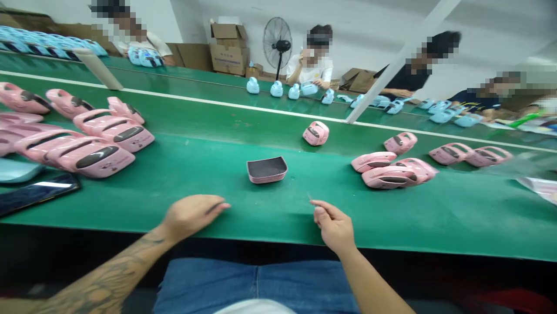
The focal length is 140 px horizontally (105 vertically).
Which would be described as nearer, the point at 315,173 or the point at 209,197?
the point at 209,197

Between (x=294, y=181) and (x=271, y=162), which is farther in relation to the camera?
(x=294, y=181)

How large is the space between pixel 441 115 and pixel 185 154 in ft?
6.034

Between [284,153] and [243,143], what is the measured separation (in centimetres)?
16.9

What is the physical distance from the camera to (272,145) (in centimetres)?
56.2

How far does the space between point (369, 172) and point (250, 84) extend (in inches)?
38.71

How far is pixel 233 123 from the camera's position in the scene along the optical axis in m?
0.658

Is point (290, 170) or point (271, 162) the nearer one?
point (271, 162)

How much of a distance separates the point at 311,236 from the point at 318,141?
431 mm

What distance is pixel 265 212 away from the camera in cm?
35.1

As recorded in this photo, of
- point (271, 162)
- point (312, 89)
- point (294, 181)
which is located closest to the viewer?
point (271, 162)

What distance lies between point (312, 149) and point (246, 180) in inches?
14.10

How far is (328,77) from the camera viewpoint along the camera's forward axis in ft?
3.725

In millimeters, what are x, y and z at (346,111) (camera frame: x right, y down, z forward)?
(547, -482, 1092)

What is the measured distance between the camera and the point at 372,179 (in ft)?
1.456

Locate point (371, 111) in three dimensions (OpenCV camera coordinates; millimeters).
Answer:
(794, -524, 1168)

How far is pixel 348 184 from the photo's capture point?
1.525 feet

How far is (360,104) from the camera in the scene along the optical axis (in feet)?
2.393

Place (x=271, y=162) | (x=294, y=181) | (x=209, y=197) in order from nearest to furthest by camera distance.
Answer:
(x=209, y=197) < (x=271, y=162) < (x=294, y=181)

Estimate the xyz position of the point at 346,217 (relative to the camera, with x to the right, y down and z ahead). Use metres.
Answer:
(0.146, 0.172, 0.294)

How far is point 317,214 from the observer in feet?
0.990

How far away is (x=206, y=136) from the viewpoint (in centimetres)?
53.5

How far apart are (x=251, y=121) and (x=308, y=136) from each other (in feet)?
1.024
